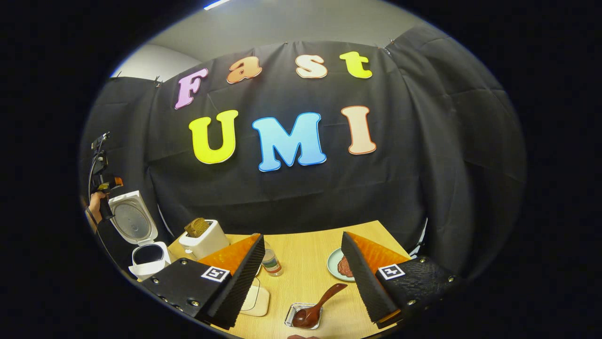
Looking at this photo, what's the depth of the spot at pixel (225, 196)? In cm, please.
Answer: ~78.1 cm
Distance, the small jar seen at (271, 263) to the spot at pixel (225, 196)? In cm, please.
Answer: ~54.3 cm
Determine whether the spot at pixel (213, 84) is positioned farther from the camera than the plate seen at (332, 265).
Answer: yes
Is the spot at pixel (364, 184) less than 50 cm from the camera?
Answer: no
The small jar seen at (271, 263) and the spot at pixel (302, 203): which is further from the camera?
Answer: the spot at pixel (302, 203)
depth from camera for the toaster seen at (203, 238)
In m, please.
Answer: ~0.445 m
